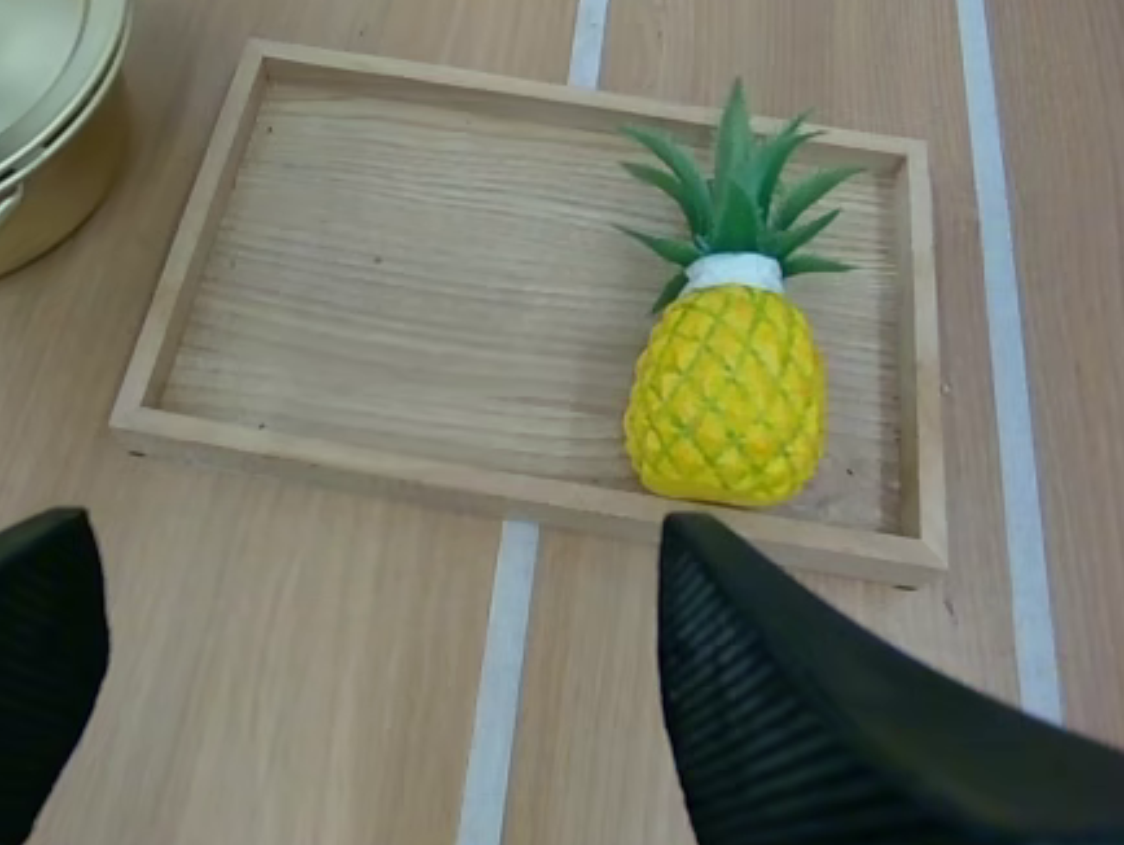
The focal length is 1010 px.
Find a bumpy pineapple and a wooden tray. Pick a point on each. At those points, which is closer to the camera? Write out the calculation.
Bumpy pineapple: pixel (726, 416), depth ≈ 27.6 cm
Wooden tray: pixel (402, 299), depth ≈ 35.2 cm
Depths: 27.6 < 35.2
Closer to the camera: bumpy pineapple
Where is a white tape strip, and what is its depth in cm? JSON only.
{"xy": [1013, 416], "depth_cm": 34.6}
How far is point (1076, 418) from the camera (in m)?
0.347
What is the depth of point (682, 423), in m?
0.280
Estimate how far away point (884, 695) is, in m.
0.072
